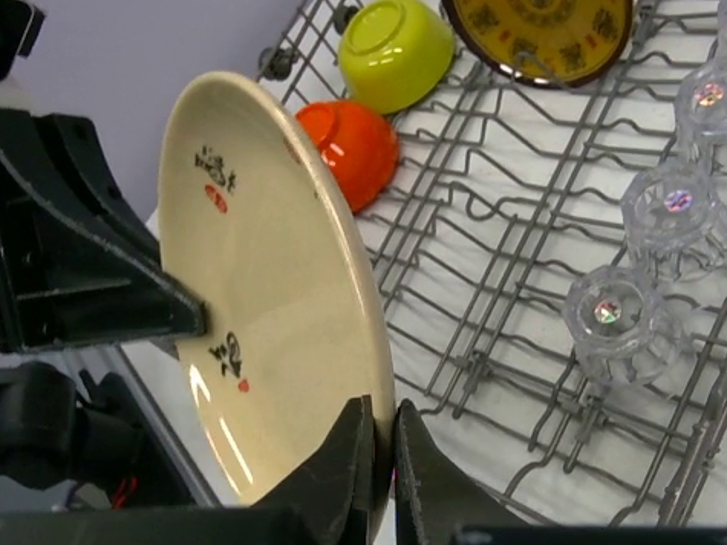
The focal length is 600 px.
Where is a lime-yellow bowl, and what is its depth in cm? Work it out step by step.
Pixel: (397, 43)
Endpoints: (355, 16), (430, 91)
Span in pixels = sqrt((430 - 355)^2 + (91 - 16)^2) = 106 px
Real span: about 9.8 cm
Distance = focal length * real span / span in pixels = 600 * 9.8 / 106 = 55.5 cm
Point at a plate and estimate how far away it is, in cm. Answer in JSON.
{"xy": [553, 8], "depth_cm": 42.9}
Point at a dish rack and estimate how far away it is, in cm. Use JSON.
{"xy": [499, 208], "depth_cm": 45.3}
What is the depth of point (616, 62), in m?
0.422
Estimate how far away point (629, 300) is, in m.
0.296
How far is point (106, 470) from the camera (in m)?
0.526
